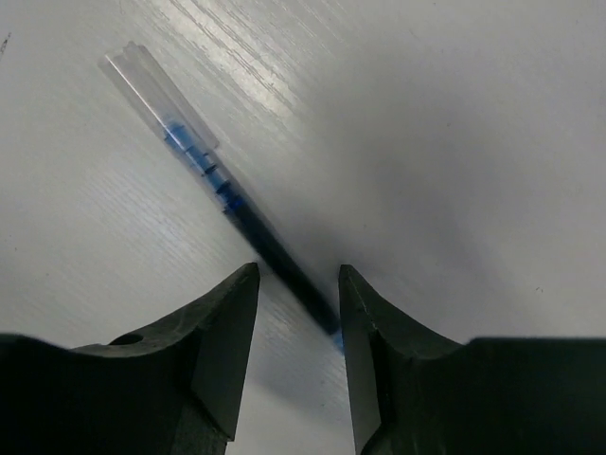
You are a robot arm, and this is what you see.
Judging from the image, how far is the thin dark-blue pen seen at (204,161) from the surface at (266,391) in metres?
0.103
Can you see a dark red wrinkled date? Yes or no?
no
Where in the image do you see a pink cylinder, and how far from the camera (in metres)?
not in view
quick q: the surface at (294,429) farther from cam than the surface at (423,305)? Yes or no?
yes
